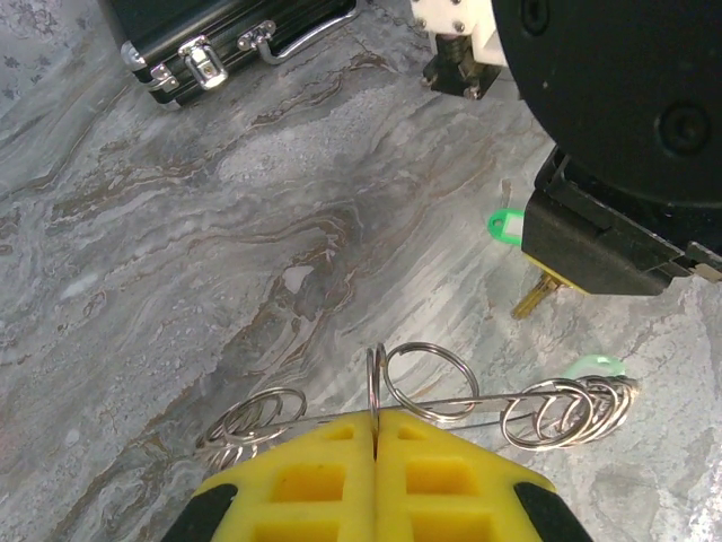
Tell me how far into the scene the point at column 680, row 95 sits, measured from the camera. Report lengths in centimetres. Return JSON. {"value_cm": 5.1}
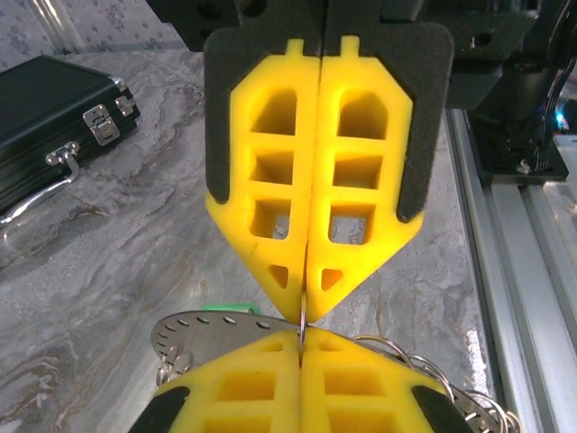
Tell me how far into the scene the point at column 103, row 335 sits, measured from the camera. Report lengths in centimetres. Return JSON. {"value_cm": 25.7}
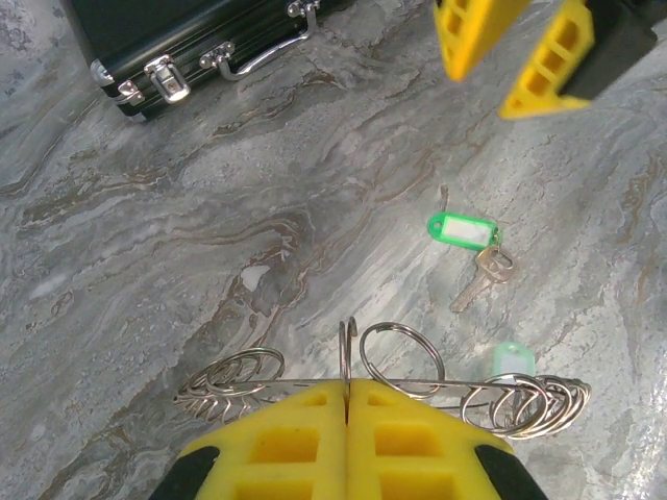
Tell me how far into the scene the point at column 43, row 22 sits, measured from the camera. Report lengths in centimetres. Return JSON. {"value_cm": 49.3}
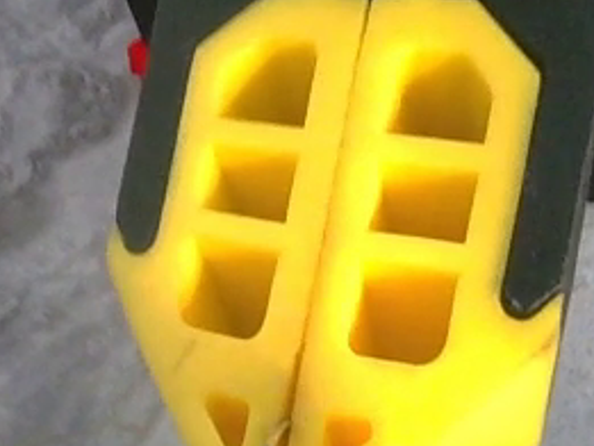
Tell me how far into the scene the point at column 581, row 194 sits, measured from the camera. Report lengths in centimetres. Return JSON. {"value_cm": 9.1}
